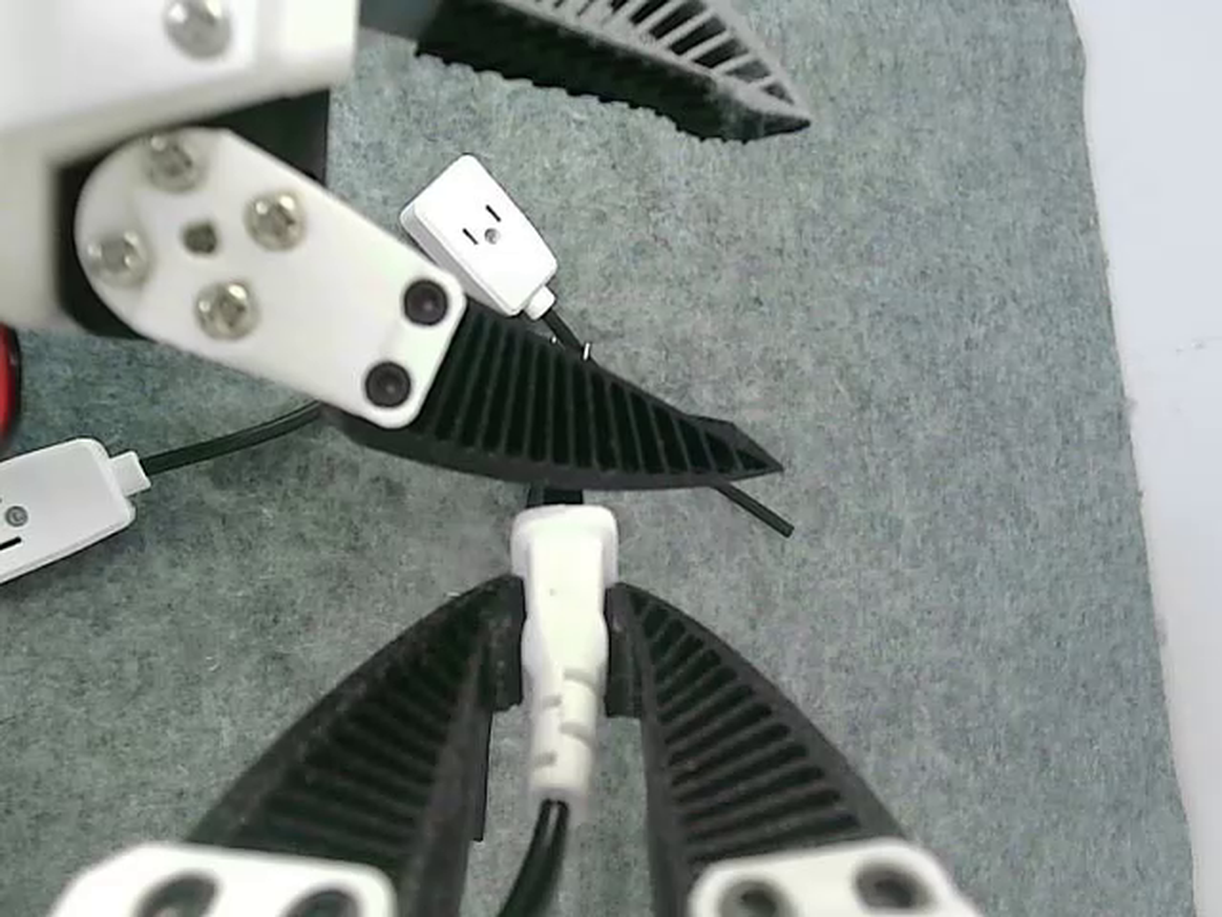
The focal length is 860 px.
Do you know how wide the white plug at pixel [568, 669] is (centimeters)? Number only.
1
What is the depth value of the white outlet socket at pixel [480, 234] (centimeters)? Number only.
29
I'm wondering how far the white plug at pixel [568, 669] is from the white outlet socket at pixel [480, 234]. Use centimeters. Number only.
21
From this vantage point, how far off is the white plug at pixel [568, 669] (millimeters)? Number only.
118
